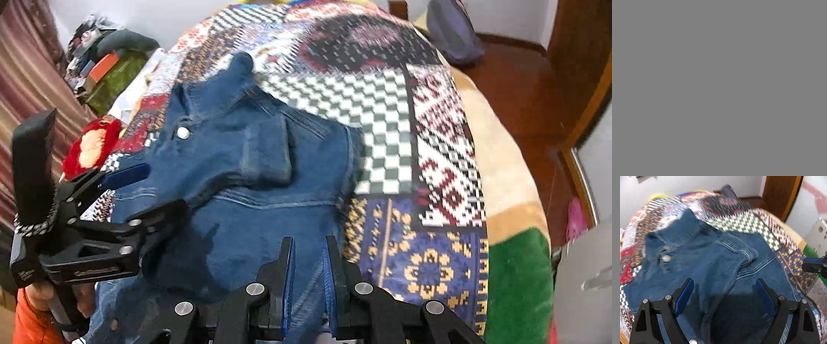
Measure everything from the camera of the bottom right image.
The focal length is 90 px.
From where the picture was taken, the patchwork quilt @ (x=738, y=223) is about 11.5 inches away.
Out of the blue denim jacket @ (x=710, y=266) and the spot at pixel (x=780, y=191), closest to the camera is the blue denim jacket @ (x=710, y=266).
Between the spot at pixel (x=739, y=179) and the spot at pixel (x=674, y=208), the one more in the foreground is the spot at pixel (x=674, y=208).
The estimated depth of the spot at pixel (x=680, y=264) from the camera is 7.6 inches.
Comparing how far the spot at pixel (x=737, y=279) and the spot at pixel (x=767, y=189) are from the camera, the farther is the spot at pixel (x=767, y=189).
